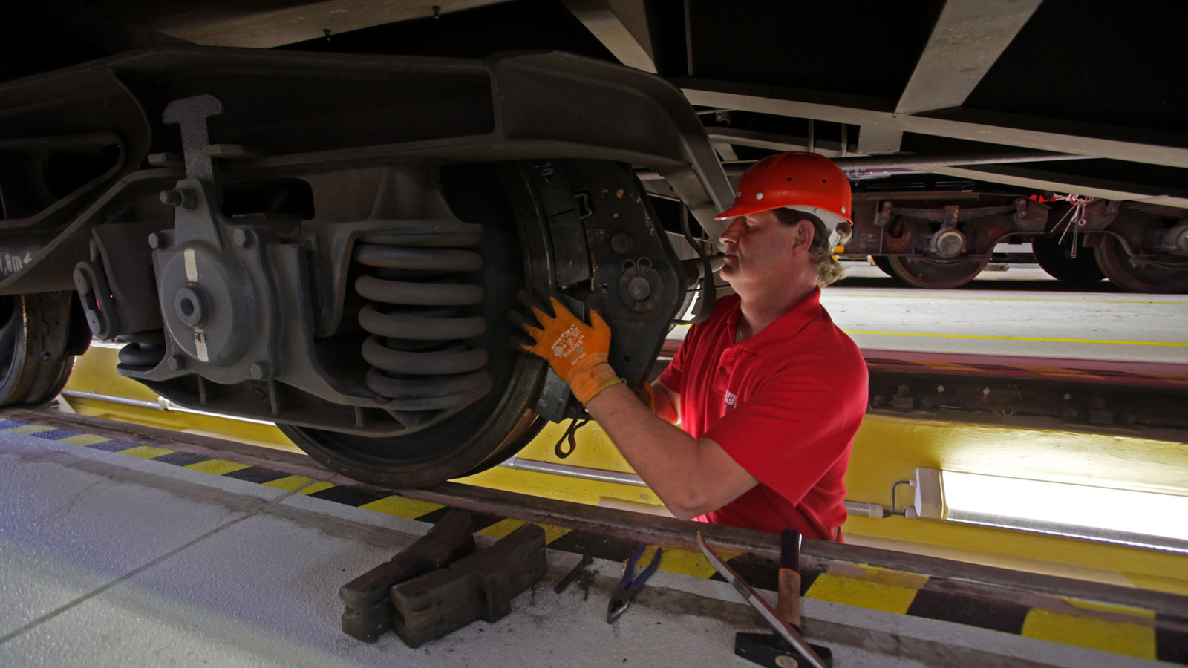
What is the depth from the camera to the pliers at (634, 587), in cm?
137.1
